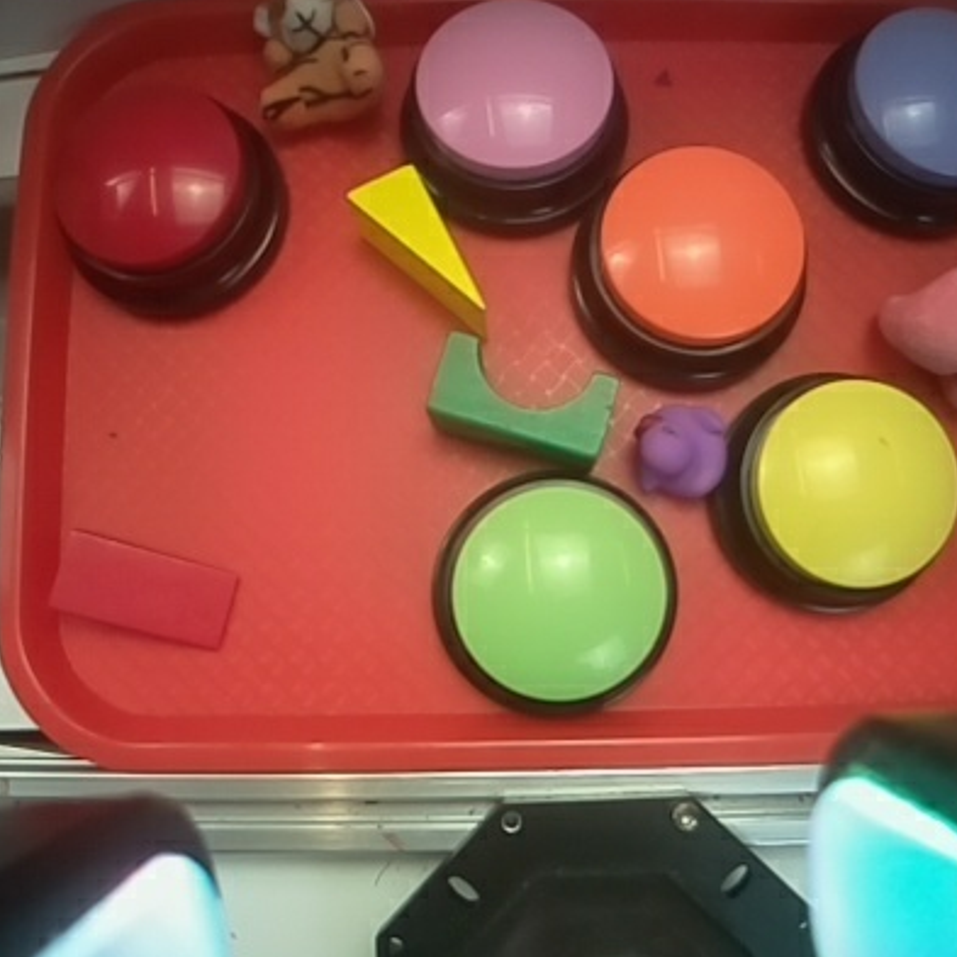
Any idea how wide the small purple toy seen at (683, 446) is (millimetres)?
About 31mm, judging by the image.
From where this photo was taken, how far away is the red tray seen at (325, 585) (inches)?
Looks like 11.6in.
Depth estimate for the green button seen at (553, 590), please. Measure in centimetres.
Somewhere near 25.9cm.
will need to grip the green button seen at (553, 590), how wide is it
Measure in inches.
3.2in, roughly.
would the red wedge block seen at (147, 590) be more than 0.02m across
Yep
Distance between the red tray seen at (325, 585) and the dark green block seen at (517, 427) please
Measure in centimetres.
Close to 9.2cm.
